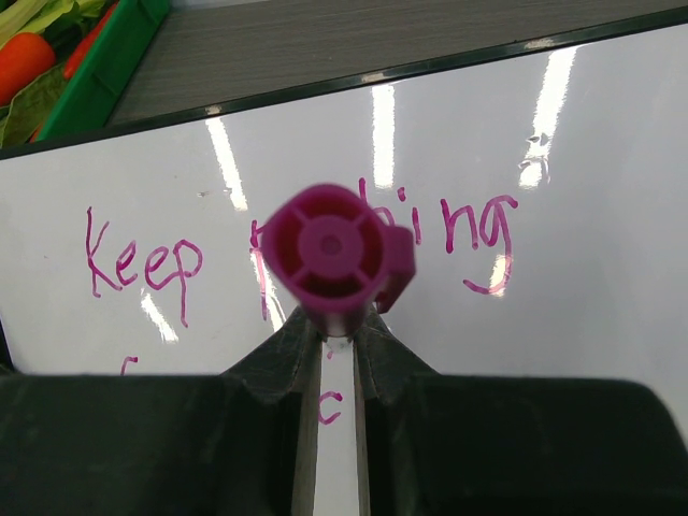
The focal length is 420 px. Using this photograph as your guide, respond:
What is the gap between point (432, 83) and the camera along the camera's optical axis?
0.174 meters

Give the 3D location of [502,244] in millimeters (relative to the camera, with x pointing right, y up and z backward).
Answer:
(66, 6, -176)

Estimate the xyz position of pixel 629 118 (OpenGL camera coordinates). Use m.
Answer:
(0.108, 0.053, -0.159)

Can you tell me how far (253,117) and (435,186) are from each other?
8.9 cm

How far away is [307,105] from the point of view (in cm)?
18.7

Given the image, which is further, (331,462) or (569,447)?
(331,462)

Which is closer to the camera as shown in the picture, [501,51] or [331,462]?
[501,51]

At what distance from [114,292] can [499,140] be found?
207 mm

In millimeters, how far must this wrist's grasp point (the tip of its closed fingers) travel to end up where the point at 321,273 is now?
97

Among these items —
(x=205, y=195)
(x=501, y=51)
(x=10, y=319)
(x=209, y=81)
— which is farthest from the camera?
(x=209, y=81)

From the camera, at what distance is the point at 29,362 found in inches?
9.77

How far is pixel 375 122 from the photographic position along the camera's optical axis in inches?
7.13

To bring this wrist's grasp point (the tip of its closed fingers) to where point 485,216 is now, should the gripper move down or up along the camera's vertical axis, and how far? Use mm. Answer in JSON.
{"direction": "up", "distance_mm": 35}

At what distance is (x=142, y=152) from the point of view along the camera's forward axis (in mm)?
208

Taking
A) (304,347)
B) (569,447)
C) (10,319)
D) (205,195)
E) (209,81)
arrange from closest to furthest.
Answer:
1. (569,447)
2. (304,347)
3. (205,195)
4. (10,319)
5. (209,81)

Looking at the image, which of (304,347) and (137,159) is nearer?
(304,347)

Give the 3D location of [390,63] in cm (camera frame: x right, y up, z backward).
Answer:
(4.7, 20.2, -43.6)

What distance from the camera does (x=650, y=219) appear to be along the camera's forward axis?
162 mm

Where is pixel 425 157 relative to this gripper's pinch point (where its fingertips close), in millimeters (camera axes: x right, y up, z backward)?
(37, 61, -29)

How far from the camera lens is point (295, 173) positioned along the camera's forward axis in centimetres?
19.3

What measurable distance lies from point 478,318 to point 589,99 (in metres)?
0.098

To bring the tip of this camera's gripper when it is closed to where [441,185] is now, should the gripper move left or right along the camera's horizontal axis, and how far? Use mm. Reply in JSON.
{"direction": "right", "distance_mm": 43}

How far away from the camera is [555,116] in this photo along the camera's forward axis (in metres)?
0.165

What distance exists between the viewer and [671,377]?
168 millimetres

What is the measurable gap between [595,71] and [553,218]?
5.8cm

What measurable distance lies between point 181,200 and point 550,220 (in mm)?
170

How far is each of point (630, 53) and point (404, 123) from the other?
87 millimetres
